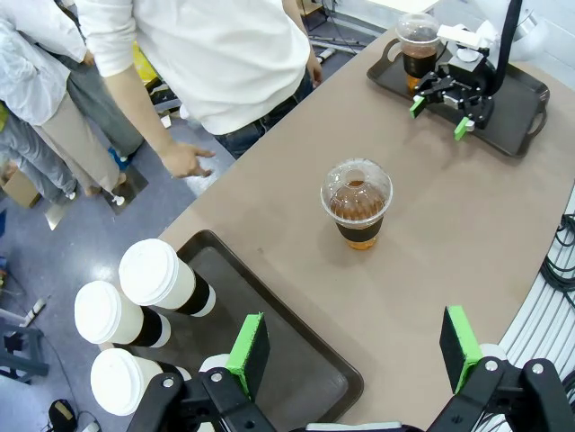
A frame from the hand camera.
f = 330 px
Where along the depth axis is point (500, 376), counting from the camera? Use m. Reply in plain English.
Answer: Looking through the camera, point (500, 376) is about 0.08 m away.
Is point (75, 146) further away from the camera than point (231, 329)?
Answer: yes
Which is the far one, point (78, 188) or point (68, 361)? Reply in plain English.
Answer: For point (78, 188) versus point (68, 361), the deeper object is point (78, 188).
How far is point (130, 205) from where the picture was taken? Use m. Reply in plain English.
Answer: In this image, the depth of point (130, 205) is roughly 1.84 m.
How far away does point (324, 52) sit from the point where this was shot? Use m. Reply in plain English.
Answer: Point (324, 52) lies at roughly 2.13 m from the camera.
